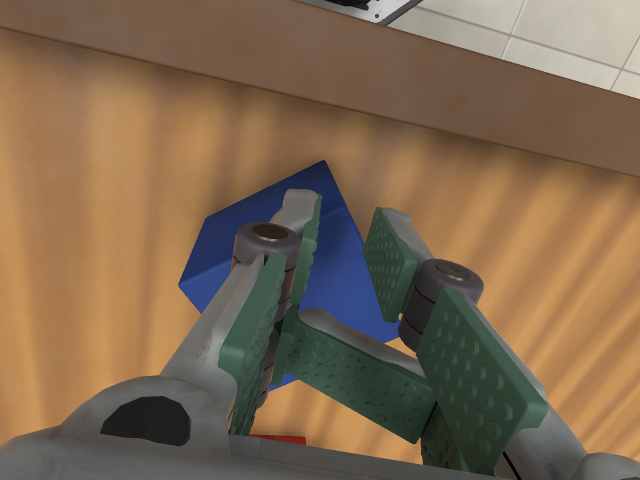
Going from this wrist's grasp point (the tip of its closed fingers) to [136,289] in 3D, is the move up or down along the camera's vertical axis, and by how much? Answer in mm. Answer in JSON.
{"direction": "down", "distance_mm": 22}

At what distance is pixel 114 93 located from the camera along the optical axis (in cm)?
20.5

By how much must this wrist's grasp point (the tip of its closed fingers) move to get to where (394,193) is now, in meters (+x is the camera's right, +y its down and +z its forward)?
(0.046, -0.047, 0.124)

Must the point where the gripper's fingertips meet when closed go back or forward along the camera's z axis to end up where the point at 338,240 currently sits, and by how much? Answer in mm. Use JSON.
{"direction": "forward", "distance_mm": 45}

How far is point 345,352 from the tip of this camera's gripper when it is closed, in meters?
0.030

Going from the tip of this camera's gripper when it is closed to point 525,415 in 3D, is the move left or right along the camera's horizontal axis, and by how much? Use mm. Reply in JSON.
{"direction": "right", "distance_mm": 25}

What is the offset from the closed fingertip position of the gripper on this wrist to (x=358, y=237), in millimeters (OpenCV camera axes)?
(13, -16, 46)

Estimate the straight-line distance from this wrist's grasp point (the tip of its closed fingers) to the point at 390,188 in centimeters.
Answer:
13.8

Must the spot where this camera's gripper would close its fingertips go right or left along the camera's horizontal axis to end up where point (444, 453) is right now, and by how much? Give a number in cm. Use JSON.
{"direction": "right", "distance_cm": 2.4}

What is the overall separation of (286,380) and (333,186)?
0.116 meters

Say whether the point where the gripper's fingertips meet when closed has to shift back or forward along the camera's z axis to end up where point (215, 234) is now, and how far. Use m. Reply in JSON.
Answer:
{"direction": "forward", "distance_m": 0.080}

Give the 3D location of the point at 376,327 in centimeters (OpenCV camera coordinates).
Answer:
(3.1, 4.8, 20.1)

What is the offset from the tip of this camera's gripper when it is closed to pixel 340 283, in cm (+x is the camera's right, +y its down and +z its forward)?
(0.5, 0.8, 5.6)

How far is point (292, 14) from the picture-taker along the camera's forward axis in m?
0.162

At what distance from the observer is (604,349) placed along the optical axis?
35.2 centimetres

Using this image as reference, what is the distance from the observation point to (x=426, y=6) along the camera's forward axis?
98.6cm

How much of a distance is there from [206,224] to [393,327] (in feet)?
0.428

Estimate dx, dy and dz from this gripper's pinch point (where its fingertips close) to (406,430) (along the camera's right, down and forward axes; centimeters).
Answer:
(1.9, 3.9, -2.6)

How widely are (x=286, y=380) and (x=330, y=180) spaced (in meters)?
0.119

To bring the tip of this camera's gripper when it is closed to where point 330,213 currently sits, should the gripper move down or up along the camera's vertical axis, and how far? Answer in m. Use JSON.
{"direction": "up", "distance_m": 0.027}
